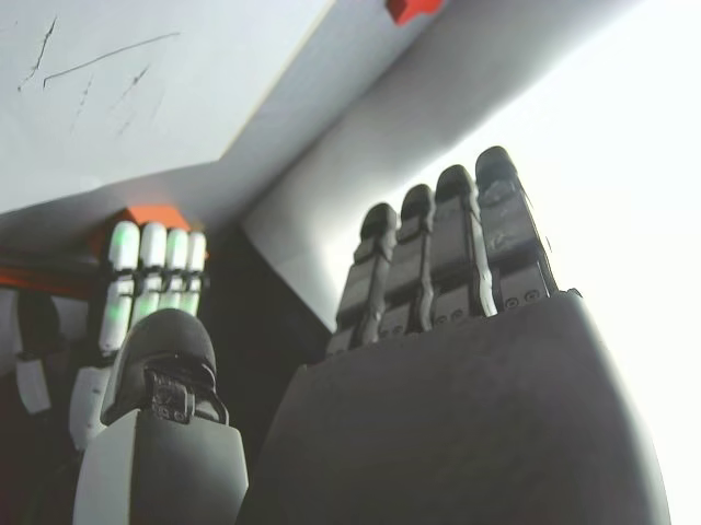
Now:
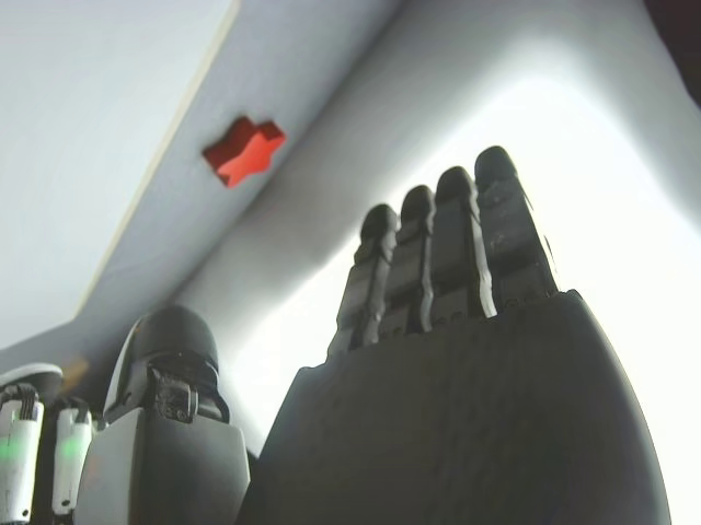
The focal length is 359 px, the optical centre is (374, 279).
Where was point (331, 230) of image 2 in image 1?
[472, 104]
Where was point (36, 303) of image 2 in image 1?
[206, 121]
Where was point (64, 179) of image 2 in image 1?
out of view
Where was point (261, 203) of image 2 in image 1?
[397, 71]
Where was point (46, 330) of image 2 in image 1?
[195, 165]
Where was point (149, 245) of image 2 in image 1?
[301, 88]
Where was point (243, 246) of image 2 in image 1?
[367, 121]
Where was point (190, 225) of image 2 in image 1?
[336, 76]
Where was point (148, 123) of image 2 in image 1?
out of view
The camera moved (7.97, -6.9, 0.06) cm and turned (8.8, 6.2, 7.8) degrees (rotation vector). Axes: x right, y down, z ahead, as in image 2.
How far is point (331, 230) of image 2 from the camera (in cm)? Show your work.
Match in image 1: (472, 104)
Lens distortion: small
Without the rotation = (472, 104) rotated by (-8.8, -6.2, -7.8) degrees = (408, 162)
Disparity in x = 408 - 331 = 77 px
Pixels from centre = 408 - 374 = 34 px
Depth = (focal length * move right - pixels from centre * move ahead) / disparity = (359 * 7.97 - 34 * 0.06) / 77 = (2861.23 - 2.04) / 77 = 2859.19 / 77 = 37.1 cm
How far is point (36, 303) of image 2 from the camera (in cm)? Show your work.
Match in image 1: (206, 121)
Lens distortion: small
Without the rotation = (206, 121) rotated by (-8.8, -6.2, -7.8) degrees = (149, 202)
Disparity in x = 149 - 36 = 113 px
Pixels from centre = 149 - 374 = -225 px
Depth = (focal length * move right - pixels from centre * move ahead) / disparity = (359 * 7.97 - (-225) * 0.06) / 113 = (2861.23 - (-13.5)) / 113 = 2874.73 / 113 = 25.4 cm
